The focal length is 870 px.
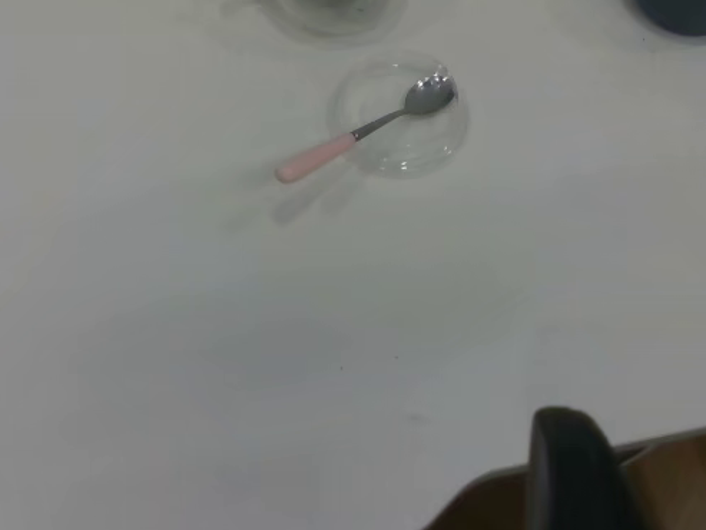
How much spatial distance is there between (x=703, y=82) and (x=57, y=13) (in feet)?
1.399

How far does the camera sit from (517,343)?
1.618 feet

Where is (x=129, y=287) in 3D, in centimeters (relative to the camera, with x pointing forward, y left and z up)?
(50.5, 12.8, -1.3)

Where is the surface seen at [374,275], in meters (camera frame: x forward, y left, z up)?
(0.510, -0.013, -0.006)

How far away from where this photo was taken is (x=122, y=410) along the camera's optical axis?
0.473 m

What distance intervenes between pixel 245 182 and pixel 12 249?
140 millimetres

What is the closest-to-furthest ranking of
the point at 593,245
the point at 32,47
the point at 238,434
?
1. the point at 238,434
2. the point at 593,245
3. the point at 32,47

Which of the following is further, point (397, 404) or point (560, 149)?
point (560, 149)

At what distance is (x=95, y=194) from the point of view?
0.531 meters

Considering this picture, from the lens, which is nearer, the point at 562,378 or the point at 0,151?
the point at 562,378

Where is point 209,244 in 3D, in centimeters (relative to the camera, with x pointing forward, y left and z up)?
(51.8, 8.4, 1.2)

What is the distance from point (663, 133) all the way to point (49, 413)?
1.315 ft

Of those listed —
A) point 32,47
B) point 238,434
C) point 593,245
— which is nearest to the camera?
point 238,434

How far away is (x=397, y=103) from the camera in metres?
0.563

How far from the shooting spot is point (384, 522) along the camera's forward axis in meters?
0.450

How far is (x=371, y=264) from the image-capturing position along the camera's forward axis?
51.4 cm

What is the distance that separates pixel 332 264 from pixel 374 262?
0.080ft

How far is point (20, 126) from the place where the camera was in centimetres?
55.1

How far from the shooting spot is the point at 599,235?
1.716 ft

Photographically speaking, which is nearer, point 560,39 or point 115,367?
point 115,367

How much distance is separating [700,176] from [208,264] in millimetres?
304

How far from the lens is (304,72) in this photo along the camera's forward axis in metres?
0.574

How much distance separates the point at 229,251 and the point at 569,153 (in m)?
0.218
